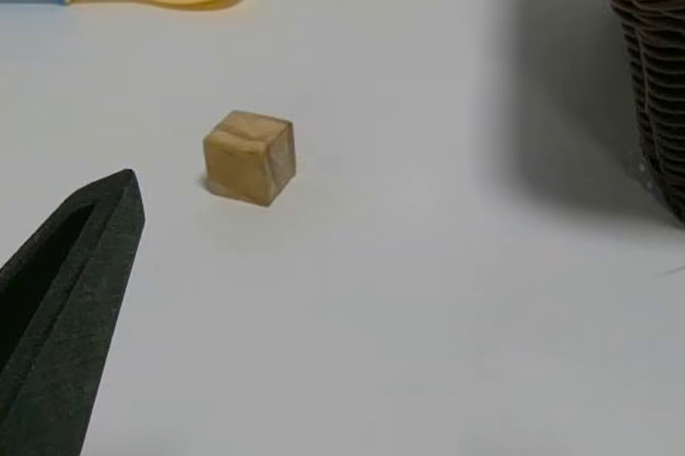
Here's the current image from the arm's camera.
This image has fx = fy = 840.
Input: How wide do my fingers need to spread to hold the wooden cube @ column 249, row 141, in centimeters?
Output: 3.6 centimeters
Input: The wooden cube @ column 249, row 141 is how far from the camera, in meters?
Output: 0.309 meters
